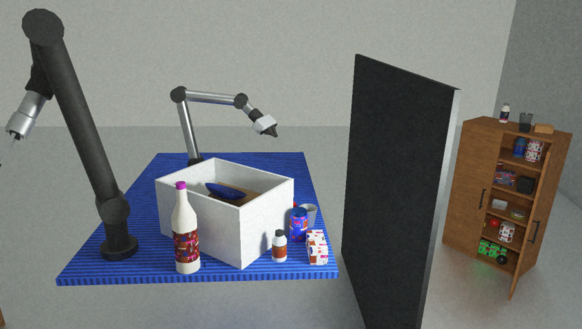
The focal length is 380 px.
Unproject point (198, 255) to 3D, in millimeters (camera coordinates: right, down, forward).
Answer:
(-299, 292, 1226)

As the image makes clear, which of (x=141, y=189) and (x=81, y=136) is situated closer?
(x=81, y=136)

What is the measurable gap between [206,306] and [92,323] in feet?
1.936

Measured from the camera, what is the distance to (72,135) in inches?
44.23

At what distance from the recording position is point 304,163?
2.182 meters

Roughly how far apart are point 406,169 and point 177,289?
157.7cm

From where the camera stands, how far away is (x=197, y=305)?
2.147 metres

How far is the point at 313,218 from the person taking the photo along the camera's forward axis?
1.485m

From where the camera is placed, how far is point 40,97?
111.8 cm

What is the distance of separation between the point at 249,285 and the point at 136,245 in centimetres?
113.2

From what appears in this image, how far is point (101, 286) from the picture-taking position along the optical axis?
7.508 ft

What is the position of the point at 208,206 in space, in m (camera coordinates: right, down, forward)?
(-0.270, 0.138, 1.243)

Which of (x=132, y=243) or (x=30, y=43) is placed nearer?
(x=30, y=43)

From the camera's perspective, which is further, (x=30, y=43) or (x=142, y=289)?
(x=142, y=289)

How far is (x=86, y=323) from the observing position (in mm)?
2004

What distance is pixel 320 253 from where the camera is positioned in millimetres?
1257

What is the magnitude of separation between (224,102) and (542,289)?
7.219 ft
